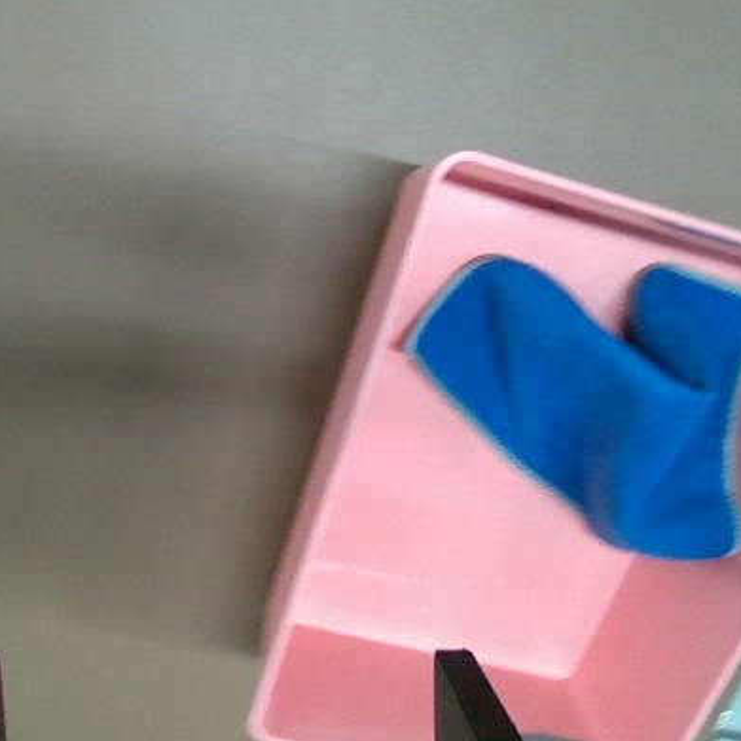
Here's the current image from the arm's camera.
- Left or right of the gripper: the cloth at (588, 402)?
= right
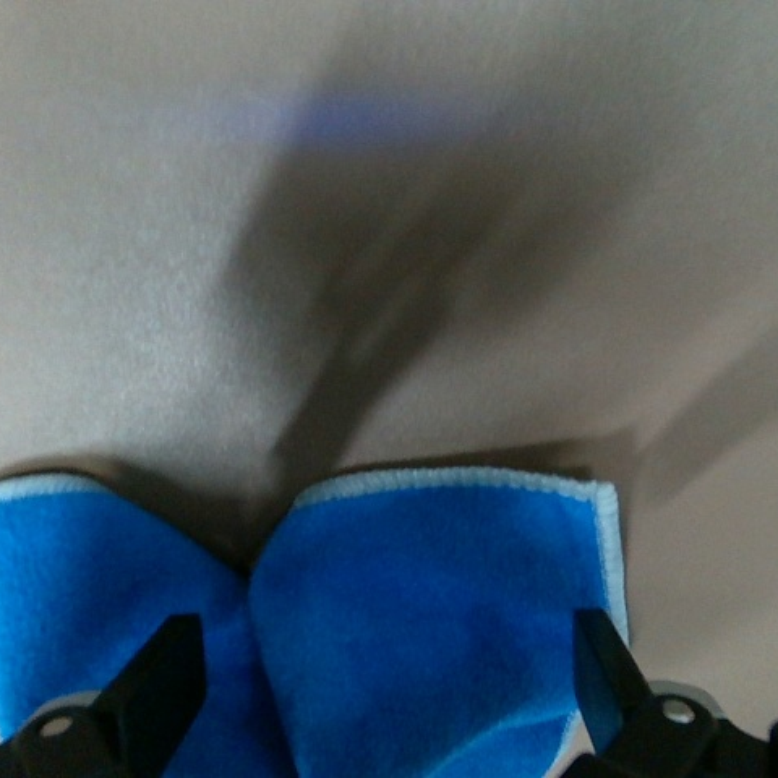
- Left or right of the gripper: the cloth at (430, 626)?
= right
